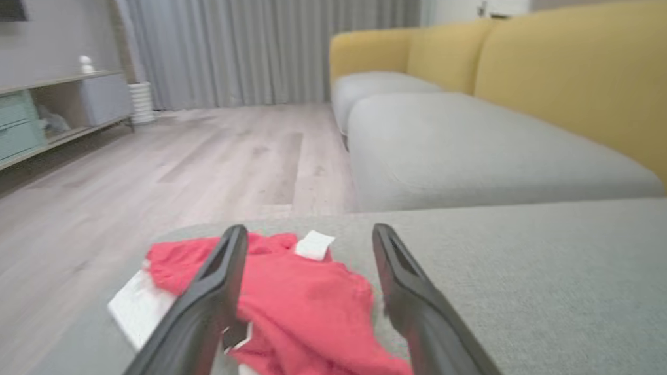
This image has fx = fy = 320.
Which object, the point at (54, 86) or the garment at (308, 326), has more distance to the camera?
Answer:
That would be the point at (54, 86).
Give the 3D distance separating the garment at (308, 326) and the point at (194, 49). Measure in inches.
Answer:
That's roughly 149.1 inches.
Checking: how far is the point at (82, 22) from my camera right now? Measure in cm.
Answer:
Estimated at 246.4 centimetres.
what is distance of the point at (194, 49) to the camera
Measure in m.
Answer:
It's about 3.334 metres away.
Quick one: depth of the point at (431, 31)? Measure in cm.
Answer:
It's roughly 224.2 centimetres from the lens.
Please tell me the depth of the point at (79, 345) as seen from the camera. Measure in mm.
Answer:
Estimated at 254 millimetres.
